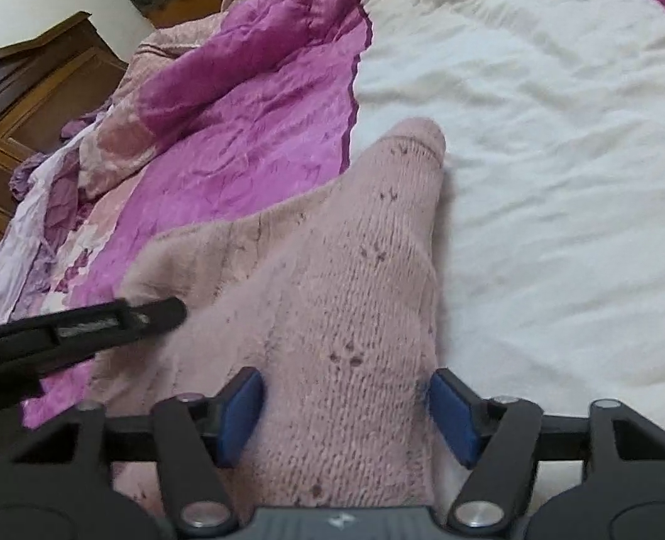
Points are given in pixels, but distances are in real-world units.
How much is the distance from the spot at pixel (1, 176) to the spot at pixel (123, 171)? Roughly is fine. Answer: 28 inches
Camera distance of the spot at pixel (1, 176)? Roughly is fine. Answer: 44 inches
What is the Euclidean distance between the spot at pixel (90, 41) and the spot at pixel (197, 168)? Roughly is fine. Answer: 67 inches
